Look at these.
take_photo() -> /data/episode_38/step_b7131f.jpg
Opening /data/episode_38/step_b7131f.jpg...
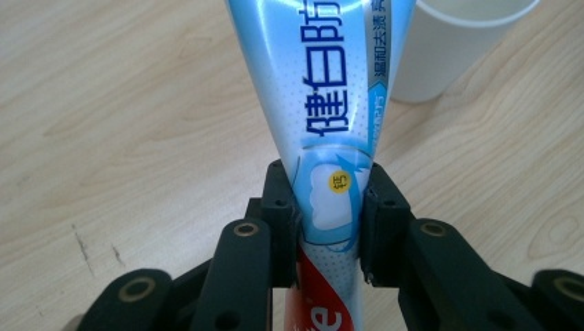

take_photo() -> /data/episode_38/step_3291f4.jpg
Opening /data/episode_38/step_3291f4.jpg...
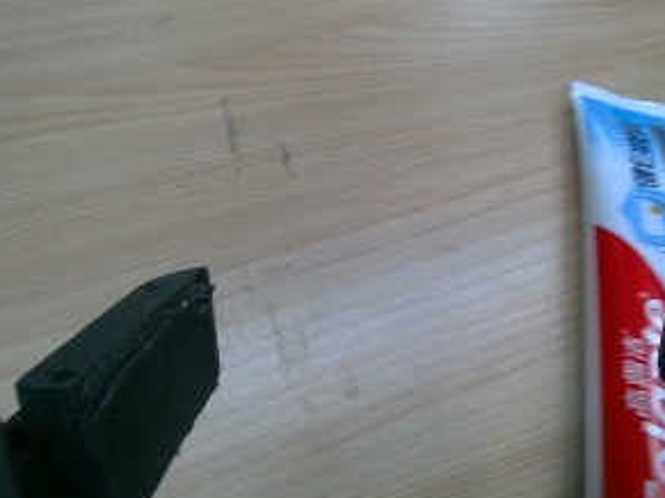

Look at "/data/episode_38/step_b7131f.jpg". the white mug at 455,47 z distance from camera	15 centimeters
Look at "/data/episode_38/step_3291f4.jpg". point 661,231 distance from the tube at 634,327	4 centimeters
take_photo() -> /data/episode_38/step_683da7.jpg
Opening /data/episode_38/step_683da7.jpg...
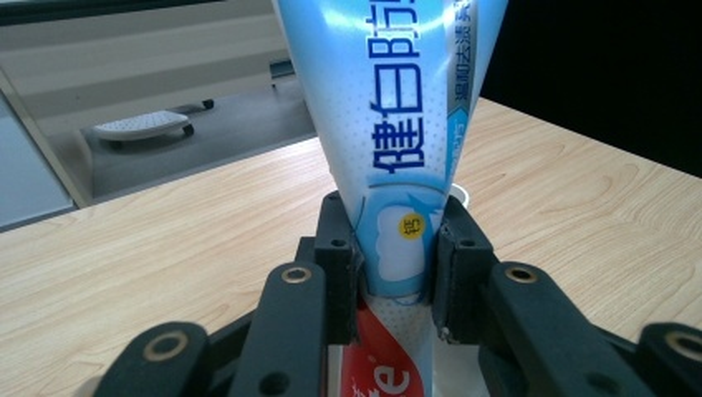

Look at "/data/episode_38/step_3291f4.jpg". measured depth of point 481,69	24 centimeters
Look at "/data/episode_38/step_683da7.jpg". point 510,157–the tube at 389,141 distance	34 centimeters
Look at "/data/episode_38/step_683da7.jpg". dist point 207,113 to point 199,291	211 centimeters
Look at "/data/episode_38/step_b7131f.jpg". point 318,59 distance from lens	8 centimeters
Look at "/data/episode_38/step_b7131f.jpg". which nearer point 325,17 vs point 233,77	point 325,17
